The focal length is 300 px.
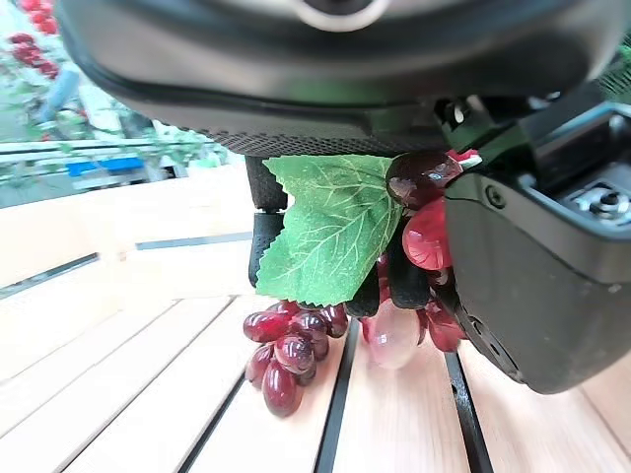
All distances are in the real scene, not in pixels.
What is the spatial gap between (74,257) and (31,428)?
0.195m

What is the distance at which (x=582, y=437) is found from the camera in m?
0.130

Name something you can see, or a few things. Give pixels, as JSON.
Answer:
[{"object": "green leaf", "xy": [330, 227]}]

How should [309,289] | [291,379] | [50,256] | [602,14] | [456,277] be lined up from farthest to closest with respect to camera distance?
1. [50,256]
2. [291,379]
3. [309,289]
4. [456,277]
5. [602,14]

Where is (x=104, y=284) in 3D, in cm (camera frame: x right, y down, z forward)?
(-25.5, 4.2, 33.9)

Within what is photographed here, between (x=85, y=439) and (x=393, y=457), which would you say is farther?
(x=85, y=439)

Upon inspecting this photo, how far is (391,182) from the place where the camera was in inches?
3.87

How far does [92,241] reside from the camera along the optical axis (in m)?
0.341

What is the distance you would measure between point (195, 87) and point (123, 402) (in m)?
0.220

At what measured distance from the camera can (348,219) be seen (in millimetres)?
110

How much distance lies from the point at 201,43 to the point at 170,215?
1.082ft

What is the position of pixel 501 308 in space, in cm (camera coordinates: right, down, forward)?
(4.1, 1.5, 7.3)

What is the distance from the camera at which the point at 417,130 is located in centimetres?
6.0

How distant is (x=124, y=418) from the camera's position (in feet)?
0.589

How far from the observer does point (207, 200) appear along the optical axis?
322mm

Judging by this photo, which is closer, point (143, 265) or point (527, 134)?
point (527, 134)

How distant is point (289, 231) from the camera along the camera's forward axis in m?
0.111
